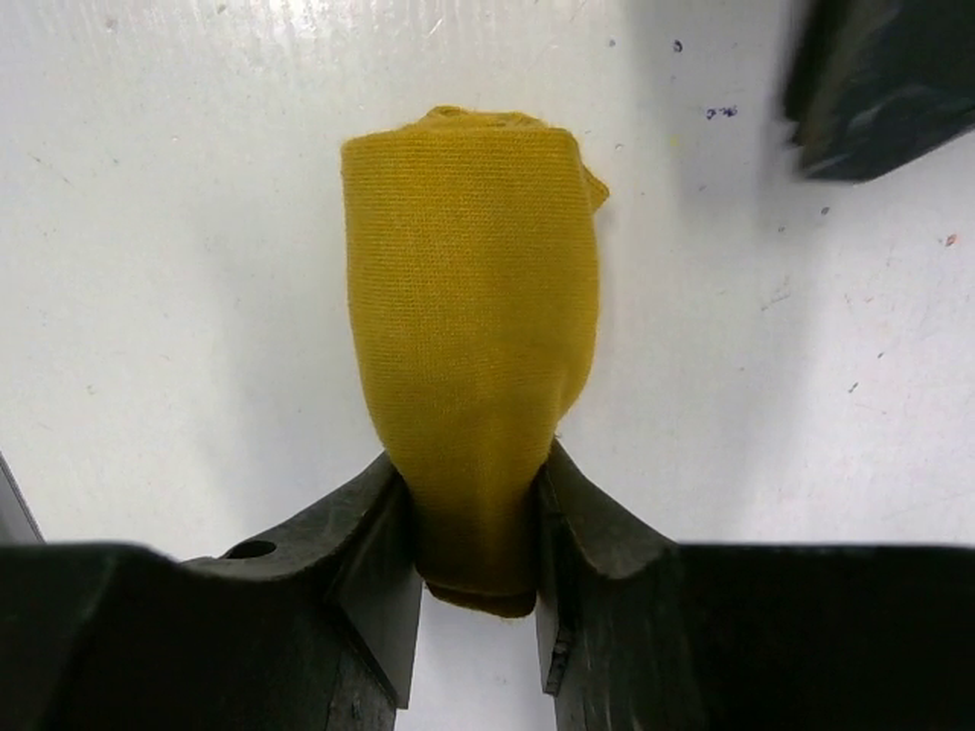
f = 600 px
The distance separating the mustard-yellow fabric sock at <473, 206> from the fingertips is 7 centimetres.
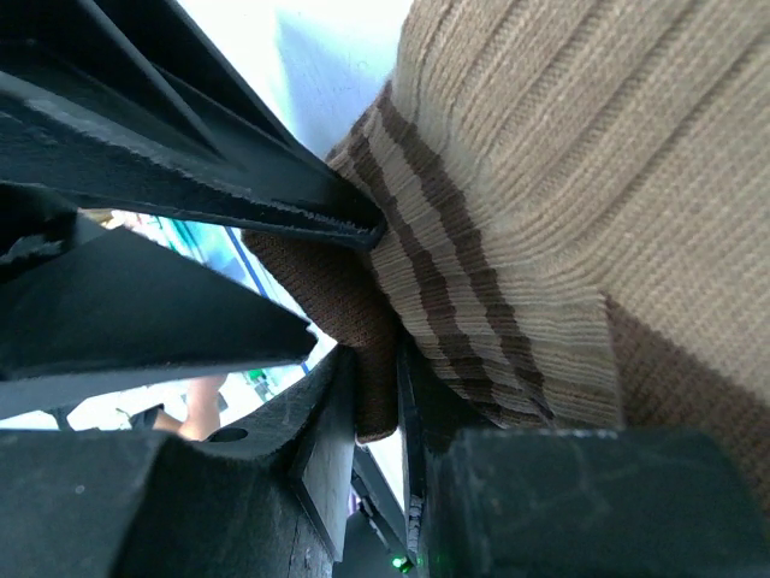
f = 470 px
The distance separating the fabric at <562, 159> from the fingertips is 10 centimetres.
